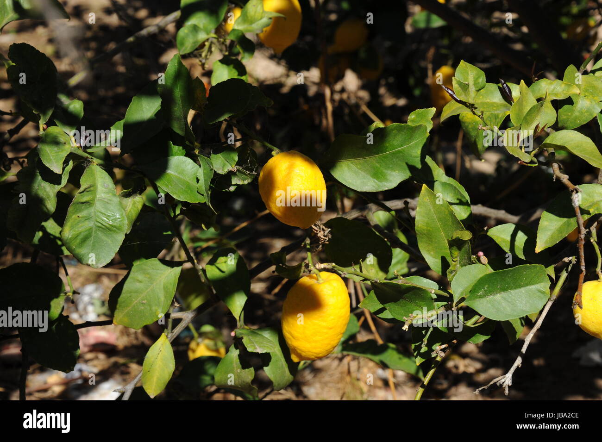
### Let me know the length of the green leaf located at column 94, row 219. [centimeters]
The span of the green leaf located at column 94, row 219 along its longest direction is 7.9 centimeters.

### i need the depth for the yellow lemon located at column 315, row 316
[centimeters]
The camera is separated from the yellow lemon located at column 315, row 316 by 72.1 centimeters.

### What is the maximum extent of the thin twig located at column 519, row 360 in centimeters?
The maximum extent of the thin twig located at column 519, row 360 is roughly 13.2 centimeters.

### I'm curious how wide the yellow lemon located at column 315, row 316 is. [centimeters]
The yellow lemon located at column 315, row 316 has a width of 5.8 centimeters.

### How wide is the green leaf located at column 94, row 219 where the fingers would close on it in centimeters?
For the green leaf located at column 94, row 219, the width is 4.8 centimeters.

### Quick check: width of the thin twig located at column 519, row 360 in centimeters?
The physical width of the thin twig located at column 519, row 360 comes out to 0.4 centimeters.

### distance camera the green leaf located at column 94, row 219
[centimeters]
Seen from the camera, the green leaf located at column 94, row 219 lies at a depth of 64.8 centimeters.

